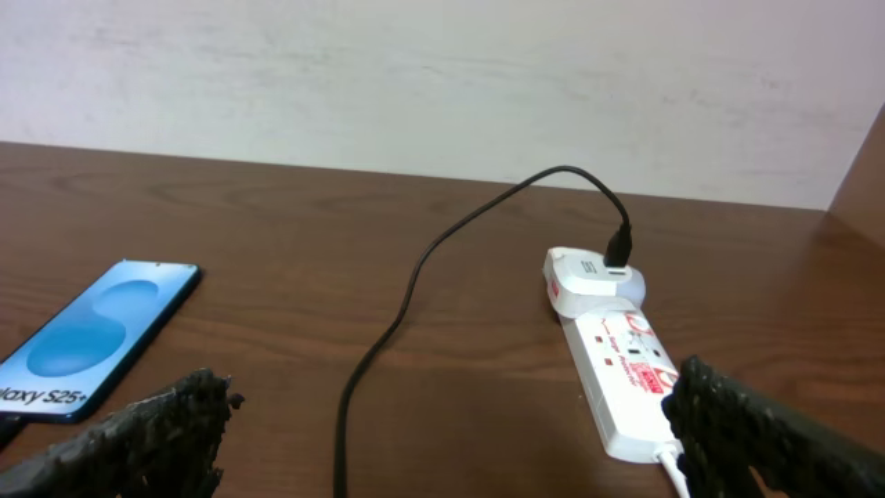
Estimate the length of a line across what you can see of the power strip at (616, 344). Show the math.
Actual size ≈ 15.8 cm
Edge pixels: (582, 250), (660, 461)
Size in the image = sqrt((660 - 582)^2 + (461 - 250)^2) = 225 px
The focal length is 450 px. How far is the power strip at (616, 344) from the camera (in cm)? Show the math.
Distance from the camera = focal length * actual size / size in the image = 450 * 15.8 / 225 = 31.6 cm
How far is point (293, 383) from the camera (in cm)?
30.2
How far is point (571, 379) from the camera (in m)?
0.322
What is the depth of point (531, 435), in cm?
28.0
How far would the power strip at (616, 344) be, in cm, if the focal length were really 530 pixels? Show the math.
Distance from the camera = focal length * actual size / size in the image = 530 * 15.8 / 225 = 37.2 cm
